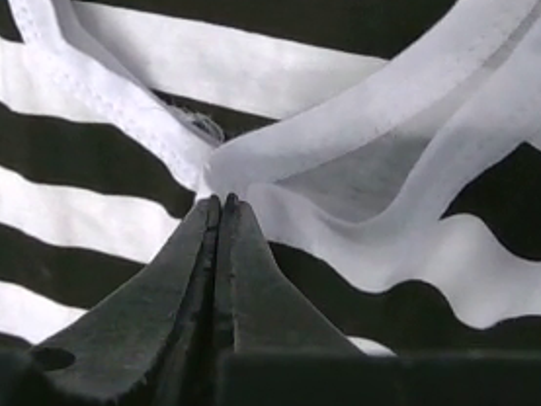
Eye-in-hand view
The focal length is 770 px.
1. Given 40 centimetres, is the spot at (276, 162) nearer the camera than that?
yes
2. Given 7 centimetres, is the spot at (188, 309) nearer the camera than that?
no
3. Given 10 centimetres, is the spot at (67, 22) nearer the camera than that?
no
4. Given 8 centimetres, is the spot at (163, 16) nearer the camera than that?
no
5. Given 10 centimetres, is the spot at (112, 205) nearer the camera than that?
no
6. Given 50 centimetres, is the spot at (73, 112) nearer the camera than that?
yes
